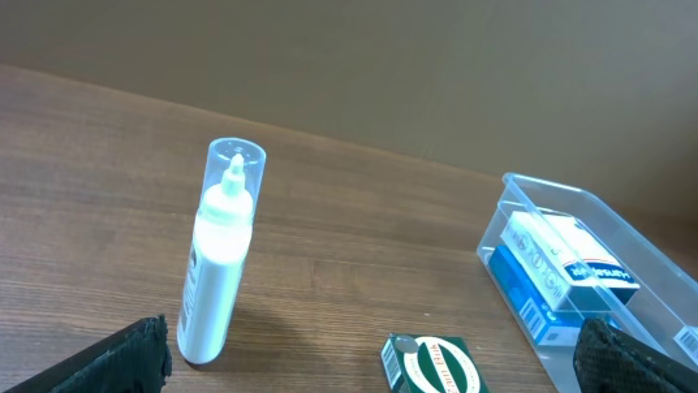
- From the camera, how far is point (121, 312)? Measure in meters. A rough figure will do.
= 0.29
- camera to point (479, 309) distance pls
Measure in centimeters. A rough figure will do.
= 39
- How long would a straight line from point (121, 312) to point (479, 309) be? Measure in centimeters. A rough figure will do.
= 30
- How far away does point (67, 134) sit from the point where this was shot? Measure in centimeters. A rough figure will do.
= 44
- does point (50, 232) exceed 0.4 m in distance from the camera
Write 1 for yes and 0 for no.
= 0
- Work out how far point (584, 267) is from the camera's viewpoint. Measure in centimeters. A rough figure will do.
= 33
